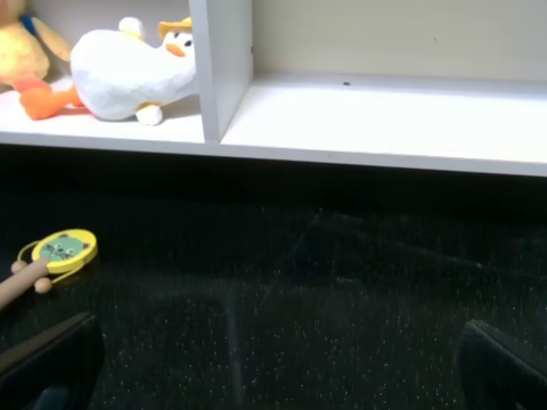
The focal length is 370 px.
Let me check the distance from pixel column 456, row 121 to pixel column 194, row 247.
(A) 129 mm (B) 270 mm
(B)
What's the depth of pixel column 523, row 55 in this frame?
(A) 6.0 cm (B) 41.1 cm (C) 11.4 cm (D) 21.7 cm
(B)
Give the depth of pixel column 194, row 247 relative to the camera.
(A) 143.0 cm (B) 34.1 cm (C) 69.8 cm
(B)
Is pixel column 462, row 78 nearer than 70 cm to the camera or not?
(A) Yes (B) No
(A)
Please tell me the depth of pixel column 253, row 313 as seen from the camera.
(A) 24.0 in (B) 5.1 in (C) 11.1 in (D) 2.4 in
(C)
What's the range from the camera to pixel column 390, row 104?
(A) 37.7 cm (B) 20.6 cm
(A)
